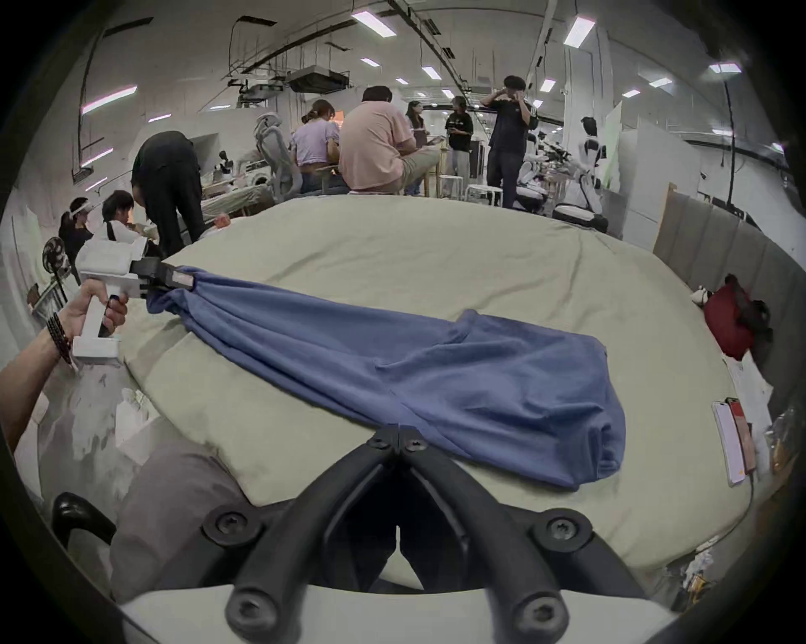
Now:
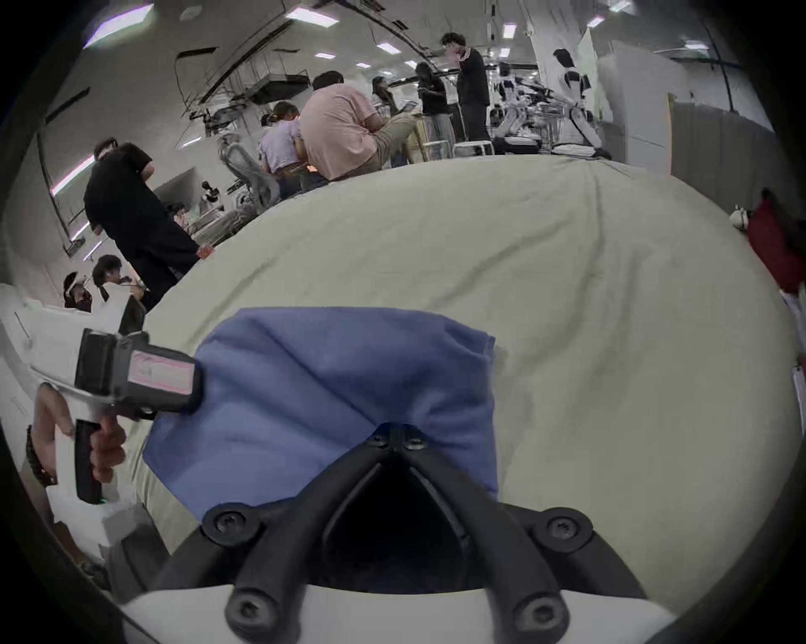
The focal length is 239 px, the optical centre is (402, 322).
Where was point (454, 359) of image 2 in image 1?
[483, 335]
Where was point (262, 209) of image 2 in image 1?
[282, 198]
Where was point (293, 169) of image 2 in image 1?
[319, 168]
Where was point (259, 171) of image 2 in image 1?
[288, 160]
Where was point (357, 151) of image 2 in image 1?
[385, 171]
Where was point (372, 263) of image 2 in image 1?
[419, 278]
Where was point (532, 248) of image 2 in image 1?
[522, 292]
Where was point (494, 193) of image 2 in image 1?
[501, 246]
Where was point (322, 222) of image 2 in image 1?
[363, 232]
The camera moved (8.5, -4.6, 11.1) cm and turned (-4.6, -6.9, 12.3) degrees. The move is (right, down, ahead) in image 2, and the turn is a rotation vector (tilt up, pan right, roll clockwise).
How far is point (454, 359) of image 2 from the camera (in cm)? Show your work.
In image 1: (483, 335)
Lens distortion: small
Without the rotation = (483, 335) rotated by (4.6, 6.9, -12.3) degrees = (515, 294)
Parallax in y = 294 − 359 = -65 px
Pixels from centre = 294 − 322 = -28 px
Depth = (focal length × move down − pixels from centre × move ahead) / parallax = (239 × (-4.6) − (-28) × 11.1) / (-65) = (-1099.4 − (-310.8)) / (-65) = -788.6 / (-65) = 12.1 cm
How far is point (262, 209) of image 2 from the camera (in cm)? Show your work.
In image 1: (282, 198)
Lens distortion: too large to triangulate
Depth ≈ 148.2 cm
